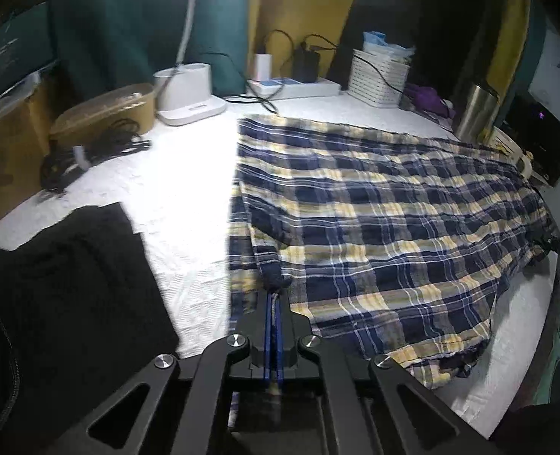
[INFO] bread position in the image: no bread visible
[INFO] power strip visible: yes
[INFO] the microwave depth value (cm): microwave not visible
